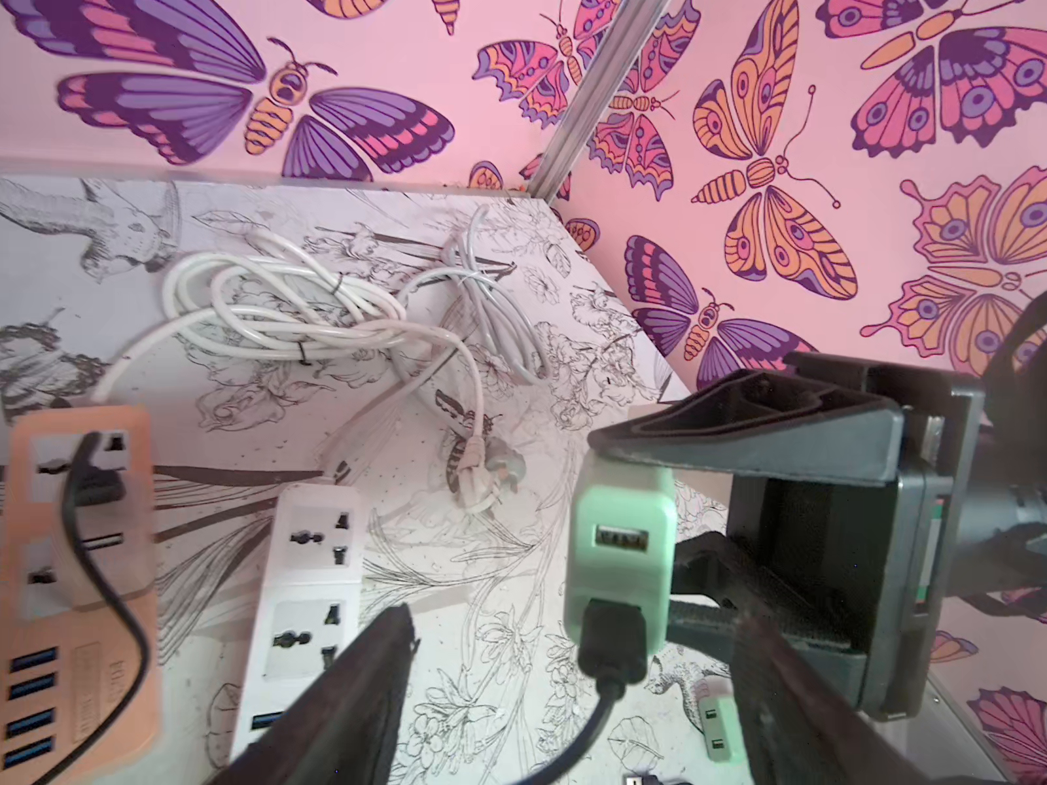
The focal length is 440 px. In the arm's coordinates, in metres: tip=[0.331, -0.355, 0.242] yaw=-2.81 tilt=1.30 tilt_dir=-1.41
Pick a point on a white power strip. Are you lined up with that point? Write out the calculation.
White power strip: at (307, 599)
Where the gripper would land if lowered straight down: (346, 760)
Error right in the image: about -0.047 m
Error up in the image: about 0.059 m
Image right, in the arm's axes = (cos(yaw), sin(yaw)) = (cos(-2.81), sin(-2.81)) = (-0.946, -0.326)
Image up, in the arm's axes = (-sin(yaw), cos(yaw)) = (0.326, -0.946)
Move = error right * image right + error up * image up = -0.047 * (-0.946, -0.326) + 0.059 * (0.326, -0.946) = (0.064, -0.040) m
Target = tip + move = (0.331, -0.355) + (0.064, -0.040) = (0.395, -0.395) m
Length of the move = sqrt(0.064^2 + (-0.040)^2) = 0.075 m
Lined up (within 0.02 m)? 0.075 >= 0.02, so no
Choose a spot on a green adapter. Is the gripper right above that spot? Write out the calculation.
Green adapter: at (620, 543)
Where the gripper would land if lowered straight down: (346, 760)
Error right in the image: about 0.007 m
Error up in the image: about 0.018 m
Image right, in the arm's axes = (cos(yaw), sin(yaw)) = (cos(-2.81), sin(-2.81)) = (-0.946, -0.326)
Image up, in the arm's axes = (-sin(yaw), cos(yaw)) = (0.326, -0.946)
Move = error right * image right + error up * image up = 0.007 * (-0.946, -0.326) + 0.018 * (0.326, -0.946) = (-0.001, -0.019) m
Target = tip + move = (0.331, -0.355) + (-0.001, -0.019) = (0.330, -0.374) m
Length of the move = sqrt((-0.001)^2 + (-0.019)^2) = 0.019 m
Lined up (within 0.02 m)? 0.019 < 0.02, so yes
